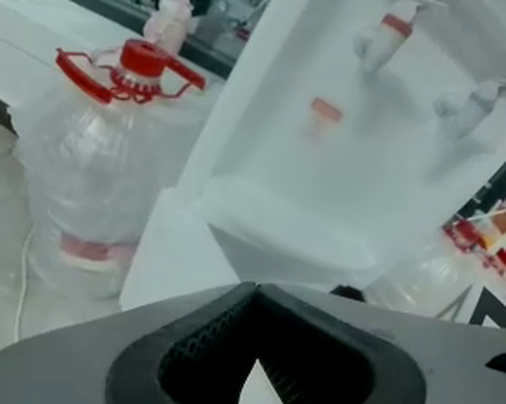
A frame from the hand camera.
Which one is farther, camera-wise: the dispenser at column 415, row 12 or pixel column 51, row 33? pixel column 51, row 33
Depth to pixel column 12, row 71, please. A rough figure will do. about 52 cm
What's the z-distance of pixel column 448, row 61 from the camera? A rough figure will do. about 20 cm
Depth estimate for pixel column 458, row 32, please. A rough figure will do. about 17 cm
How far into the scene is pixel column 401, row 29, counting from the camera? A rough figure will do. about 16 cm
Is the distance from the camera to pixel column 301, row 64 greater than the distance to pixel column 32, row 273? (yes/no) no
